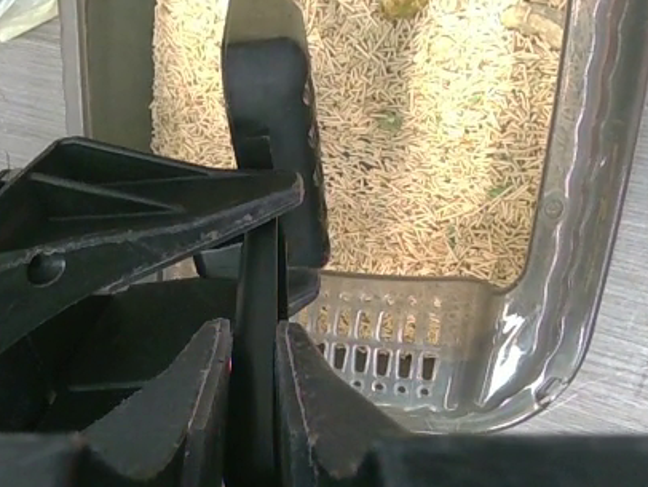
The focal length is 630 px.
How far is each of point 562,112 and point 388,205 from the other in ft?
0.399

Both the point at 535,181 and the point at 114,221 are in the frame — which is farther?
the point at 535,181

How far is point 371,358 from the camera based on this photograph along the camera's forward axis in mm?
280

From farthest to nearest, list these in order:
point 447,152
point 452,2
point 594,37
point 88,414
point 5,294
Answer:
point 447,152, point 452,2, point 594,37, point 88,414, point 5,294

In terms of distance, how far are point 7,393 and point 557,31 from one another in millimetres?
262

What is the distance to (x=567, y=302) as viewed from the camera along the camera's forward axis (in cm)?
24.3

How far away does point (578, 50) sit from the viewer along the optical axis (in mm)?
221

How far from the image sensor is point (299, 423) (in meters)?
0.084

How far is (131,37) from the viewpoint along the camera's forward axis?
337mm

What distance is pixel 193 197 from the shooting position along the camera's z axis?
0.182m

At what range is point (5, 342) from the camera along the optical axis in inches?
5.54

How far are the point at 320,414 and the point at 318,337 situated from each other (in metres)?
0.201

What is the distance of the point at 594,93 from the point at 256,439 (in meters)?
0.173

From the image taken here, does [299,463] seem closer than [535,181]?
Yes

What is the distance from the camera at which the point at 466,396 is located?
0.262 m

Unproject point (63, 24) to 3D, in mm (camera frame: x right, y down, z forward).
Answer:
(-124, -104, 287)

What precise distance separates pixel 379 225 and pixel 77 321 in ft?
0.595

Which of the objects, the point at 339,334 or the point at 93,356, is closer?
the point at 93,356

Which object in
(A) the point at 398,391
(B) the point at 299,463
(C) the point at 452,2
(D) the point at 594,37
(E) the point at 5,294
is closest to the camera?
(B) the point at 299,463

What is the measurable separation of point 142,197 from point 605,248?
17.2 cm

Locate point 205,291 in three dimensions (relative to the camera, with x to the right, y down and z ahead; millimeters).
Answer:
(-39, 16, 204)

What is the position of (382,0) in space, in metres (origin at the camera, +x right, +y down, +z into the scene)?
(0.027, -0.116, 0.305)

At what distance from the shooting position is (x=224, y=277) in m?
0.207
